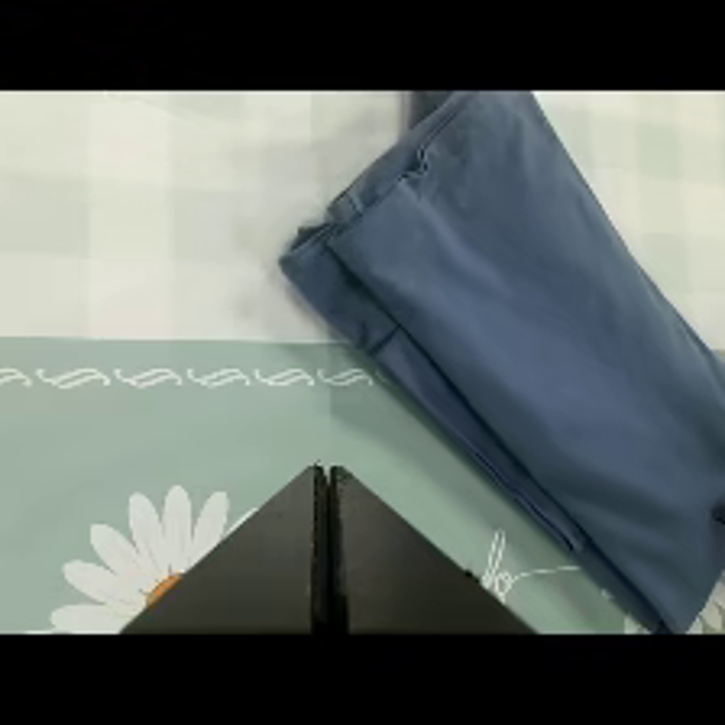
Measured from the camera, the farther of the surface at 700,186 and the surface at 532,606 is the surface at 700,186.
Measured from the camera, the farther of the surface at 296,467 and the surface at 658,260 is the surface at 658,260.
Measured in 3D, the distance from the surface at 296,467 to the surface at 700,186 is 35.3 cm.
From where the picture was taken, the surface at 50,377 is about 35.5 cm away.
